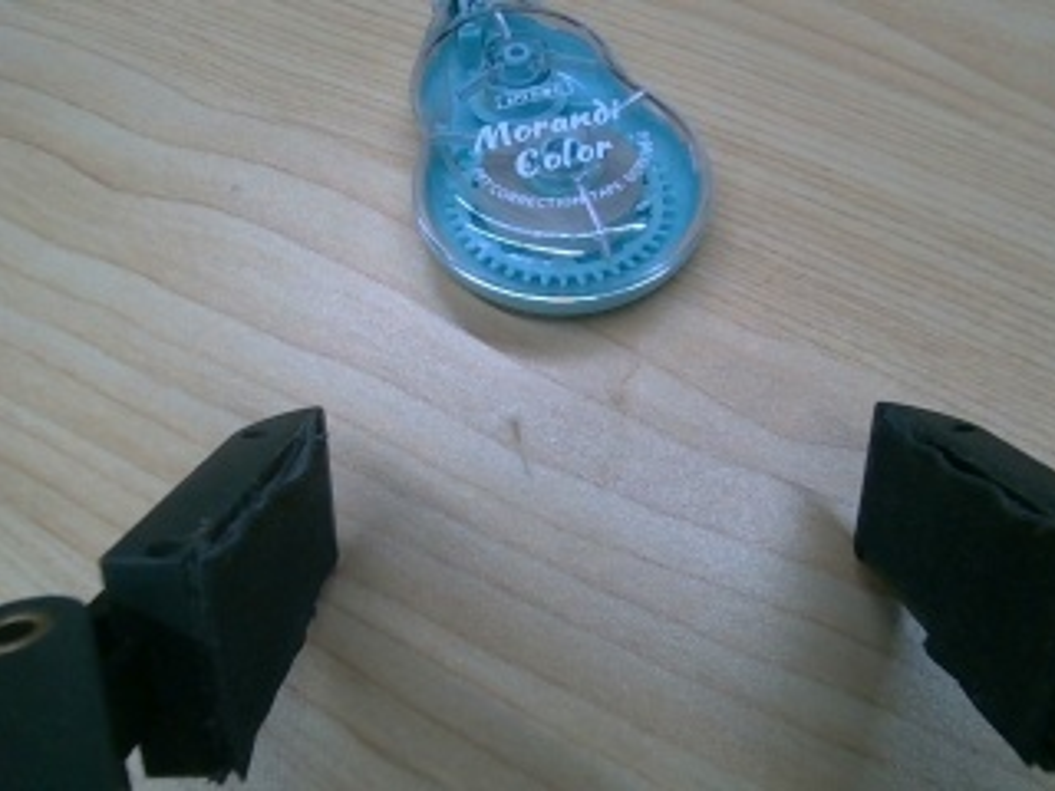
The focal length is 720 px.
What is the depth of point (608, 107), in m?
0.13
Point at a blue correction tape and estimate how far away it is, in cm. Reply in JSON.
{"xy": [562, 163], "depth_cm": 11.9}
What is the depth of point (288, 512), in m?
0.07
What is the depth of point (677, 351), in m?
0.12
